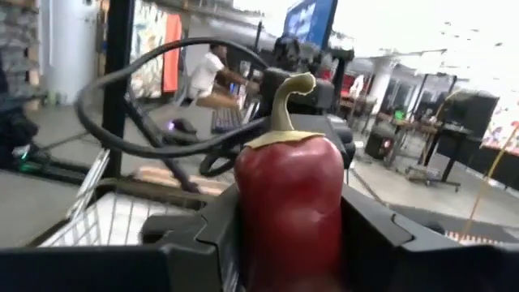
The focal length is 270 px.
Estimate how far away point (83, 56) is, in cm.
378.4
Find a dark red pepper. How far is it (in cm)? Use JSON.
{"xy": [289, 171], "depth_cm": 8.1}
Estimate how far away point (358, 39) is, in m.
4.655
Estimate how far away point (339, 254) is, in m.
0.085
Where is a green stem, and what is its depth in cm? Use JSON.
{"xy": [289, 88], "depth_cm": 9.8}
